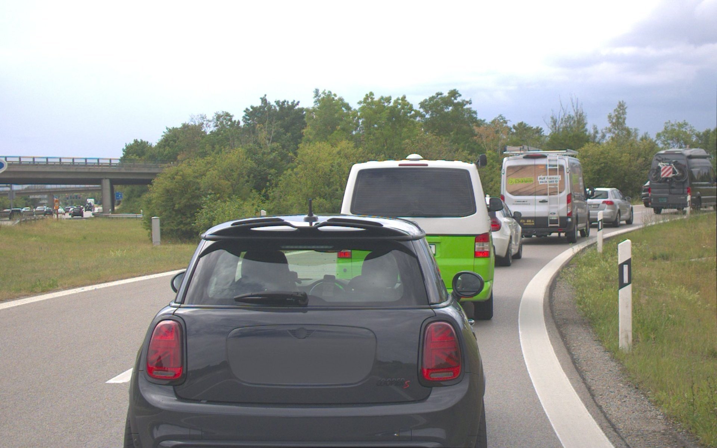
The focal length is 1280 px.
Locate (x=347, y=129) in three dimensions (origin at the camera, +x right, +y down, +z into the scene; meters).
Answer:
(-0.49, -5.05, 72.19)

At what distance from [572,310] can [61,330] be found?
22.8ft

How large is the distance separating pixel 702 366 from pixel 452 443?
6032mm

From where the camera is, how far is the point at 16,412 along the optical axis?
9.21 m

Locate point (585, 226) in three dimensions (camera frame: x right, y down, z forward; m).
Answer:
(6.24, 0.20, 34.84)

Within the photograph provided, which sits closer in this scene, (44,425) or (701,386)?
(44,425)

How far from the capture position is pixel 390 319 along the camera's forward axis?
588cm

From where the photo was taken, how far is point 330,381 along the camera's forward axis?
5.75 metres

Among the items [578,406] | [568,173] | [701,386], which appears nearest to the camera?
[578,406]

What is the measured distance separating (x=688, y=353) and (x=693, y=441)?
4.19 m

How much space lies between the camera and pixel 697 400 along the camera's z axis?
910 cm

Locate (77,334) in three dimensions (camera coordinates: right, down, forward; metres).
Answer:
(-3.05, 1.26, 14.03)

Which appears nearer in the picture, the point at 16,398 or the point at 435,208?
the point at 16,398

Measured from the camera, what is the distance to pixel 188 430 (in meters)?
5.72

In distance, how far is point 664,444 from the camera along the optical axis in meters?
8.40

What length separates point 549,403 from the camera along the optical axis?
30.9 feet

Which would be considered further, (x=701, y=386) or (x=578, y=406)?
(x=701, y=386)

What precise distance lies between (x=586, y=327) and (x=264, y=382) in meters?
9.97

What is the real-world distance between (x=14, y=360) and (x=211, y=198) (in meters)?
48.6

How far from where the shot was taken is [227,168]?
6797cm

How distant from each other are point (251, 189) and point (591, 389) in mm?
59663

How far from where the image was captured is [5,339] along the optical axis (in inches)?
533

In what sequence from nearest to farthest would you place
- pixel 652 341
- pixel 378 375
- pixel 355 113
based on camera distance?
pixel 378 375 → pixel 652 341 → pixel 355 113
